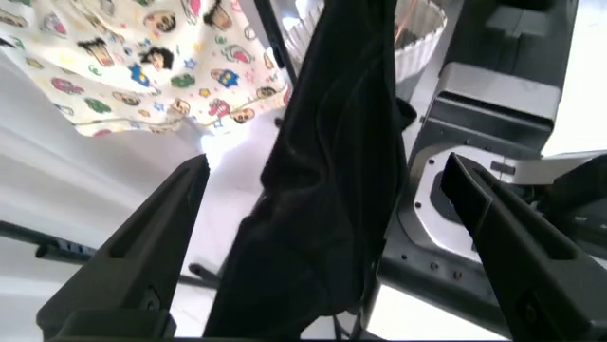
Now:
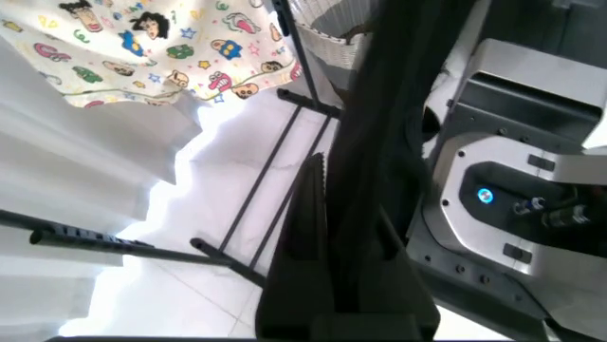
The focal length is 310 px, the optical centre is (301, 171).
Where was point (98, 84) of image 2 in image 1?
[106, 114]
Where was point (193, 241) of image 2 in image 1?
[191, 267]
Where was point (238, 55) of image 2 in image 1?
[235, 83]
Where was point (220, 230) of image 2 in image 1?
[219, 256]
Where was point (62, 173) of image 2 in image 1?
[67, 199]
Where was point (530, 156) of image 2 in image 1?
[493, 162]
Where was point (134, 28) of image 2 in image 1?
[142, 61]
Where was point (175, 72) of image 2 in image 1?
[178, 100]
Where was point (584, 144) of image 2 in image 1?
[542, 152]
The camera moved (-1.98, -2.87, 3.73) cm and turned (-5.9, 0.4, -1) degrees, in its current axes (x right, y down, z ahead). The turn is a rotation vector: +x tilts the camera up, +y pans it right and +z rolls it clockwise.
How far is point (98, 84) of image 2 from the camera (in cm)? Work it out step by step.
Match in image 1: (106, 114)
Lens distortion: small
Corrected for the turn = (106, 114) rotated by (5.9, -0.4, 1) degrees = (99, 76)
Parallax in y = 76 − 84 = -8 px, too small to triangulate
Estimated depth ≈ 61.8 cm
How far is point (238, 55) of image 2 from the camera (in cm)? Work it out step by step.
Match in image 1: (235, 83)
Lens distortion: small
Corrected for the turn = (235, 83) rotated by (5.9, -0.4, 1) degrees = (232, 46)
Parallax in y = 46 − 55 = -9 px, too small to triangulate
Estimated depth ≈ 59.5 cm
